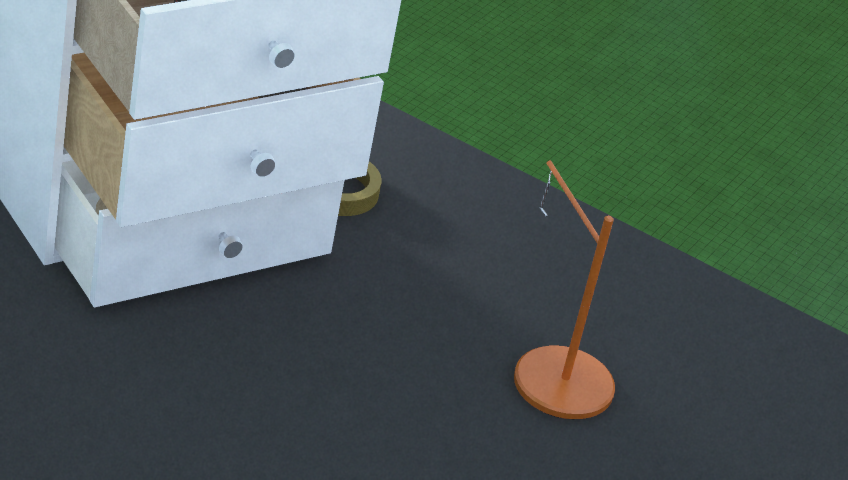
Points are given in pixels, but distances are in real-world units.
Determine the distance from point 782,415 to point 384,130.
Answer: 0.67 meters
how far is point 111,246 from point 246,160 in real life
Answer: 0.18 meters
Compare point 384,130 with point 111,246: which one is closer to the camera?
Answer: point 111,246
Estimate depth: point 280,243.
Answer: 2.74 meters
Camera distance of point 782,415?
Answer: 2.72 meters
